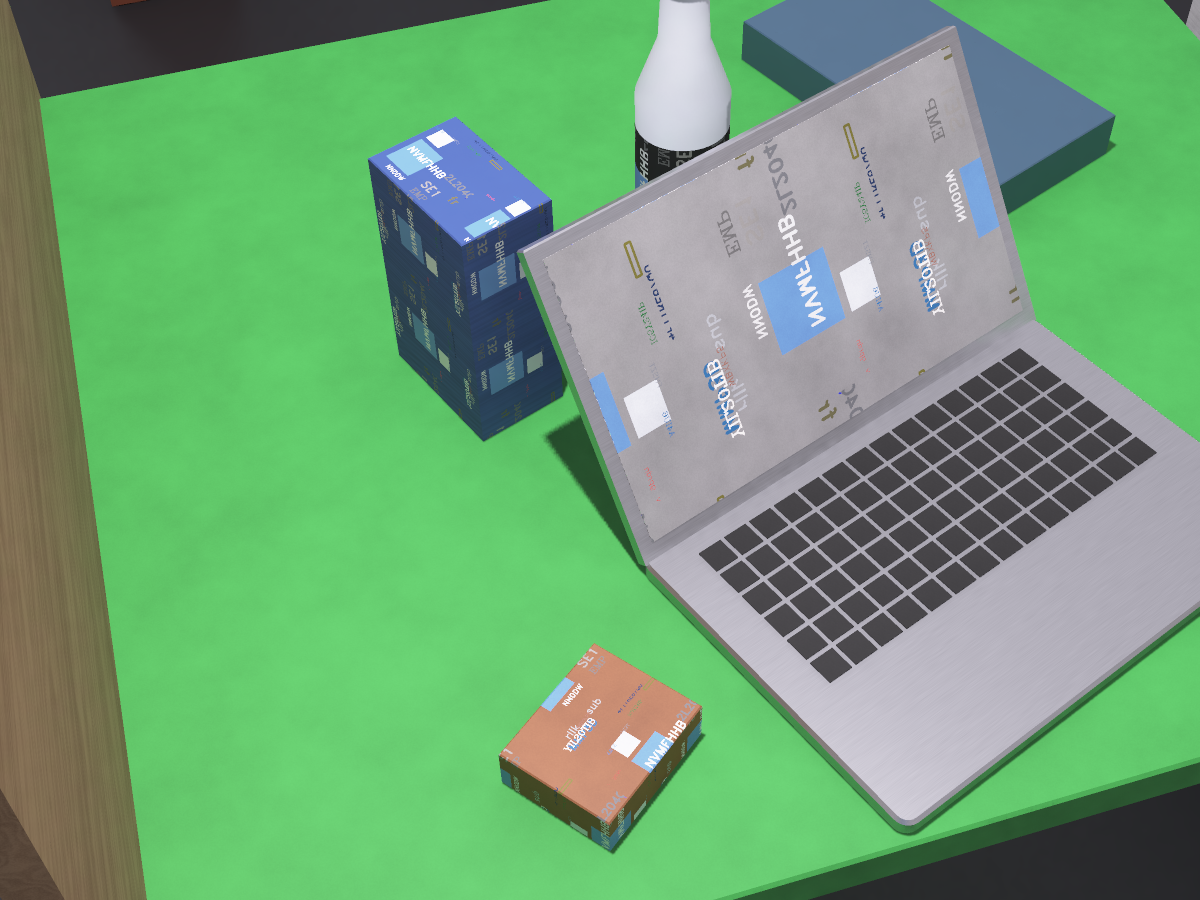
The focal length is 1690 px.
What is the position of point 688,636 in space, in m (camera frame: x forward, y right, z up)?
(0.946, 0.050, -0.105)

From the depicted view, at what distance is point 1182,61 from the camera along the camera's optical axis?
4.196 feet

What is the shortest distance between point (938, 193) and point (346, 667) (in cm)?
45.4

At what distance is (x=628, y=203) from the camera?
0.921 metres

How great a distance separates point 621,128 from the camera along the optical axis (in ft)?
4.072

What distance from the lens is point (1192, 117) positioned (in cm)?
123.5

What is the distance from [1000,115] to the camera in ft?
3.888

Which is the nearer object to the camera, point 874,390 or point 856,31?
point 874,390

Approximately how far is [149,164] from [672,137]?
0.417 metres

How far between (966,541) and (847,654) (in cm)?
10.7

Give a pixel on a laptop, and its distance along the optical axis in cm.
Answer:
(871, 435), 102.5 cm

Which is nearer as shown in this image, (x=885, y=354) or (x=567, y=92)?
(x=885, y=354)

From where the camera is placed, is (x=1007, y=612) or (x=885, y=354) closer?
(x=1007, y=612)

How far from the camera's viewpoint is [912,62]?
39.54 inches

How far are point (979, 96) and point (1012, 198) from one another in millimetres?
89

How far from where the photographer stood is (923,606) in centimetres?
94.2

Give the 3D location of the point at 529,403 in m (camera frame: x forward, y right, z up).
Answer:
(1.049, -0.044, 0.029)

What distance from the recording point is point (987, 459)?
1009 mm
